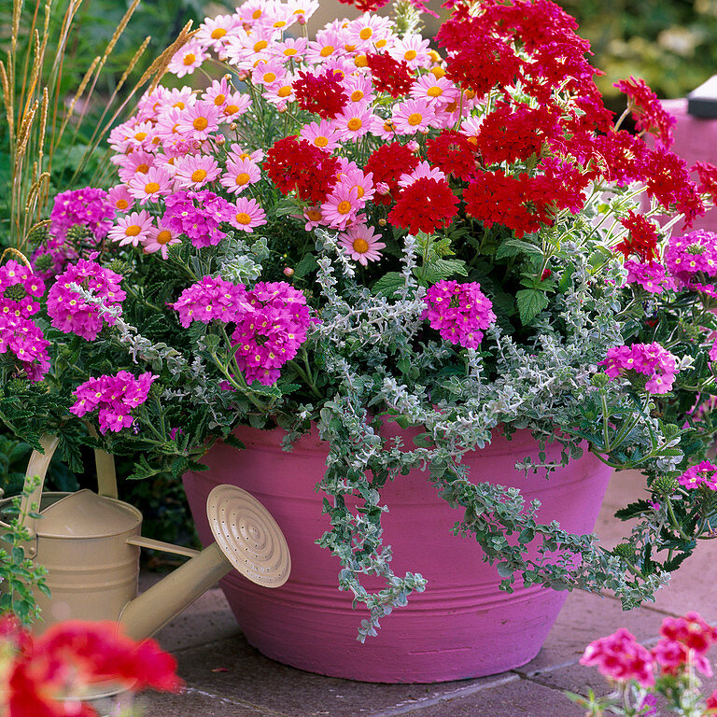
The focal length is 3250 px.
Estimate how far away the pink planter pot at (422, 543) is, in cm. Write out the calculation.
Opposite edges: (183, 479), (607, 487)
Physical size ≈ 34.8 cm
Size in the image = sqrt((607 - 183)^2 + (487 - 479)^2) = 424 px
Depth = focal length * physical size / size in the image = 3250 * 34.8 / 424 = 266.7 cm
